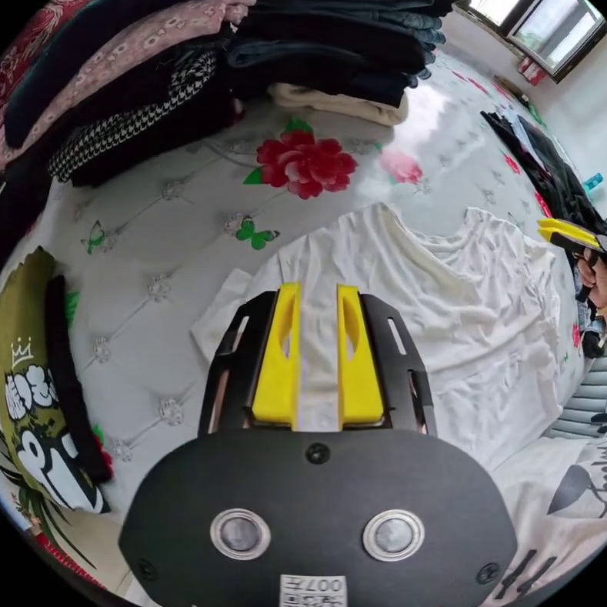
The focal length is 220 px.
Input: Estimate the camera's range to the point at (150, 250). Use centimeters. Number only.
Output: 29.8
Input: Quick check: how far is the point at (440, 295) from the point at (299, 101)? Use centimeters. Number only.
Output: 49.6
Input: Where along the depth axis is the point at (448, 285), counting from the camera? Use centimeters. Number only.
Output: 33.3
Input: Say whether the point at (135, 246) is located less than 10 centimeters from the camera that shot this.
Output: no
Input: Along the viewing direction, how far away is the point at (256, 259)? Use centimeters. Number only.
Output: 31.3
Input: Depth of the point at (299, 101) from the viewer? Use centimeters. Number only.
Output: 34.2
